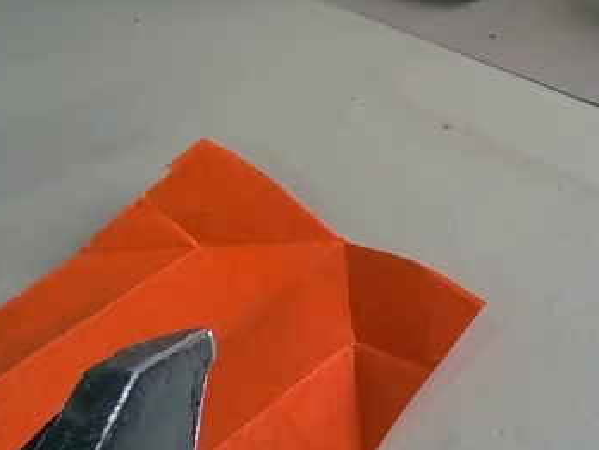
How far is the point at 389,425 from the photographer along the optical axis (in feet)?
0.633

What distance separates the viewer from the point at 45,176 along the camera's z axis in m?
0.307

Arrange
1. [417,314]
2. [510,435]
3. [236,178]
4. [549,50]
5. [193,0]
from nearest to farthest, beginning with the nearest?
[510,435], [417,314], [236,178], [549,50], [193,0]

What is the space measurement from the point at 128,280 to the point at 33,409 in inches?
2.17

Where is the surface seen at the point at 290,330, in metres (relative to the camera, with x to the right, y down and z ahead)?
(-0.003, 0.034, 0.220)

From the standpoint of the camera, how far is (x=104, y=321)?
236 millimetres

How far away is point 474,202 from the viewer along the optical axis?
24.8 centimetres

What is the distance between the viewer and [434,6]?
38.1 cm

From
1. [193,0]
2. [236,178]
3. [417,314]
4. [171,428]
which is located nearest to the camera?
[171,428]

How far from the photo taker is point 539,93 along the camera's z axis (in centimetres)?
29.8

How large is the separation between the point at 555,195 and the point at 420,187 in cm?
5.1

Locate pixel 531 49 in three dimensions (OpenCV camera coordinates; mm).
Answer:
(115, -88, 329)

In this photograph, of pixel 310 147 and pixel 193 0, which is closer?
pixel 310 147

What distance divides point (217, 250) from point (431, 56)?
15.9cm

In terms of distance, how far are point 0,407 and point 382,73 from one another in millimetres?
220

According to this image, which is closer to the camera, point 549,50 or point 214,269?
point 214,269

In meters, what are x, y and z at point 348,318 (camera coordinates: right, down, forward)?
(0.017, 0.031, 0.223)

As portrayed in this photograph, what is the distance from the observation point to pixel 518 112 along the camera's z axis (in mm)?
290

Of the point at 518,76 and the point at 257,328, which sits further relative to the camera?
the point at 518,76

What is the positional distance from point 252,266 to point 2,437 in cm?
9.3

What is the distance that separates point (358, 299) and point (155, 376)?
5.84 inches

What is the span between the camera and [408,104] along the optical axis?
30.7 cm

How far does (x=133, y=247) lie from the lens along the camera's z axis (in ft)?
0.861
